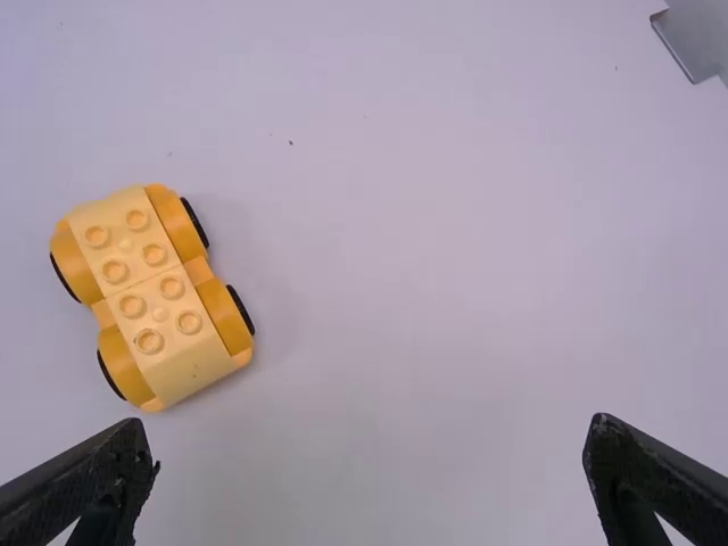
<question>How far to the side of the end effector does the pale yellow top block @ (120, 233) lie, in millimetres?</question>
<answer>100 mm to the left, roughly.</answer>
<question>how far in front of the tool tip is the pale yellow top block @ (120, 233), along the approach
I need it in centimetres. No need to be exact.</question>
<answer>About 10 cm, forward only.</answer>
